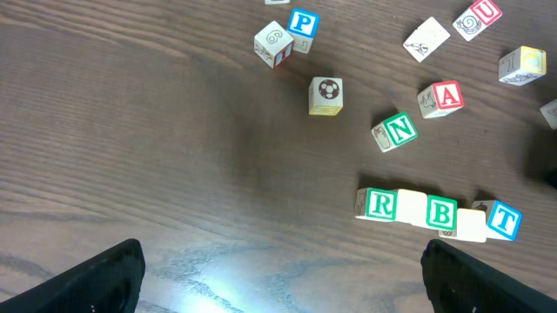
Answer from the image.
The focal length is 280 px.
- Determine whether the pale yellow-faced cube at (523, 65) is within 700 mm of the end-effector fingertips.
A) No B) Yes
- B
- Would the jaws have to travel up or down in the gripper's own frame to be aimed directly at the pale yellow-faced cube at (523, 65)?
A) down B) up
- B
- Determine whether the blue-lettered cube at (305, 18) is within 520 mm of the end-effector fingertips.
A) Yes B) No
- A
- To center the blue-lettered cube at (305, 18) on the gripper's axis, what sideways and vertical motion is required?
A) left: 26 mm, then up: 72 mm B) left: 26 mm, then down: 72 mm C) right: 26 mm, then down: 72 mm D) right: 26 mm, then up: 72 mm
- D
